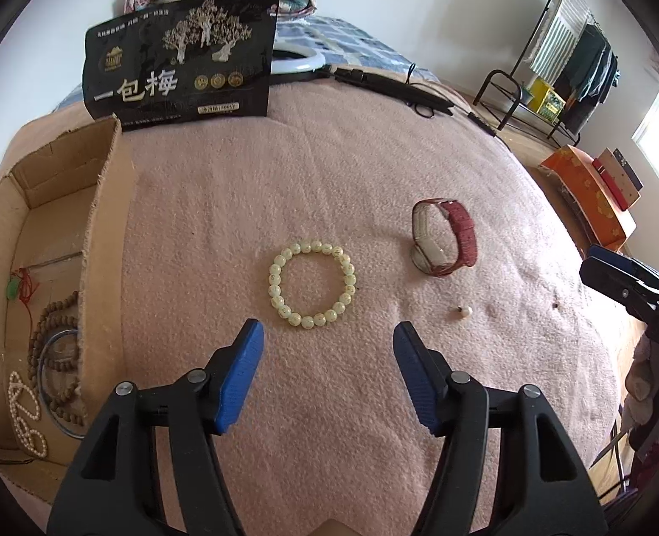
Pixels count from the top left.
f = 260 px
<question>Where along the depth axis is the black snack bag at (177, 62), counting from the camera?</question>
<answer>The black snack bag at (177, 62) sits about 6.9 in away.</answer>
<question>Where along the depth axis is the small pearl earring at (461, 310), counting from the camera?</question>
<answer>The small pearl earring at (461, 310) sits about 7.2 in away.</answer>
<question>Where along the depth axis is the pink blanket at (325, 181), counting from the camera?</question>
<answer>The pink blanket at (325, 181) sits about 8.7 in away.</answer>
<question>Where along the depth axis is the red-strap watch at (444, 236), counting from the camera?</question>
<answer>The red-strap watch at (444, 236) sits about 8.6 in away.</answer>
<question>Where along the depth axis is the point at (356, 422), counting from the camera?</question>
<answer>The point at (356, 422) sits about 5.3 in away.</answer>
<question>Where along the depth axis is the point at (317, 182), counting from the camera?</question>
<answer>The point at (317, 182) sits about 8.6 in away.</answer>
